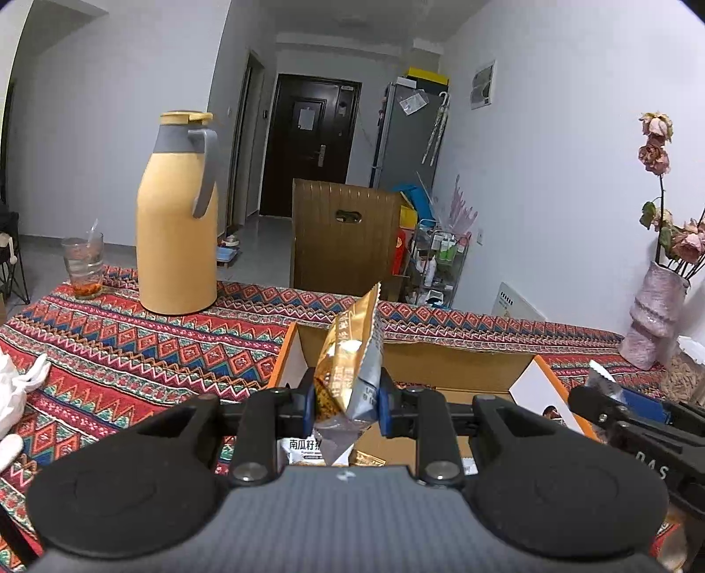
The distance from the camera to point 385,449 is 30.7 centimetres.
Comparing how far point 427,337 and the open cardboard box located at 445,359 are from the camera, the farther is point 427,337.
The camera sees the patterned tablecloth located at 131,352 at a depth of 36.0 centimetres.
